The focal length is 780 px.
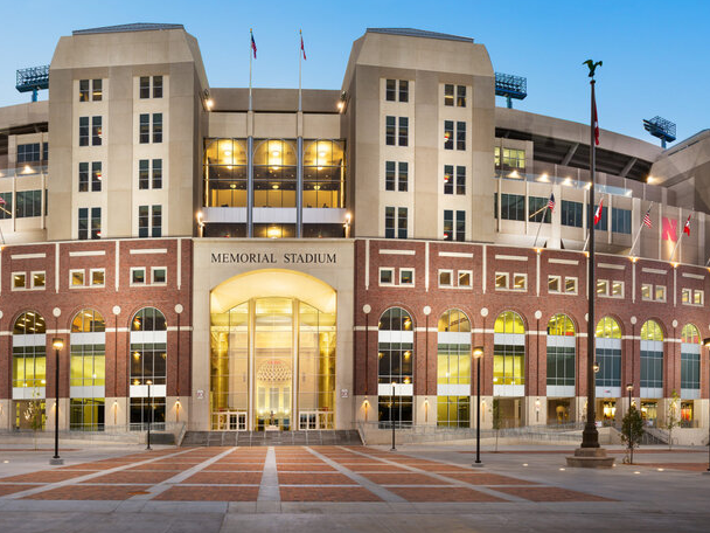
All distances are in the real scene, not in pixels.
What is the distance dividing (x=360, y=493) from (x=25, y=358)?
5469 centimetres

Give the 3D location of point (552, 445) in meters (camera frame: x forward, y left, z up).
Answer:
(58.71, -14.45, -13.19)

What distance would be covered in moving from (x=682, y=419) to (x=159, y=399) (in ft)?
165

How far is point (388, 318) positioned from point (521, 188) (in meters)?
20.0

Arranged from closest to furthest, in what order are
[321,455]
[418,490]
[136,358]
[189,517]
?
[189,517], [418,490], [321,455], [136,358]

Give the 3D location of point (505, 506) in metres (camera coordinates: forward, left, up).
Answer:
(19.14, -3.59, -5.80)

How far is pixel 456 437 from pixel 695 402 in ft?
106

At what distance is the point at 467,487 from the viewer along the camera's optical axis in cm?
2350

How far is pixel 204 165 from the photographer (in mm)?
74238

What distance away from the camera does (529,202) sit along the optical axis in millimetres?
78086

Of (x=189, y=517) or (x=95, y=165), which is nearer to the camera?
(x=189, y=517)

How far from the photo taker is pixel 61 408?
6554 centimetres

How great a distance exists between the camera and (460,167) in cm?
7436

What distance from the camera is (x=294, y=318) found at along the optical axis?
237ft

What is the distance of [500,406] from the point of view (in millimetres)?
73267

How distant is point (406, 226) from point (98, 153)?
29.3 m

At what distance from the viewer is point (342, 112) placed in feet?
257

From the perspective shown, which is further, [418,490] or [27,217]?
[27,217]

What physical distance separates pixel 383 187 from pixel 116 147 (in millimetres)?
24900

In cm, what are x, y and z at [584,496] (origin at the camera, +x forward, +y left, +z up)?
(2179, -620, -625)

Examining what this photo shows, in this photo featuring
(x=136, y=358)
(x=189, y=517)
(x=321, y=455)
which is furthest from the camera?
(x=136, y=358)

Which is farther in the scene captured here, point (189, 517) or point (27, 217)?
point (27, 217)

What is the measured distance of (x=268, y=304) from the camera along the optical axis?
72.8 meters
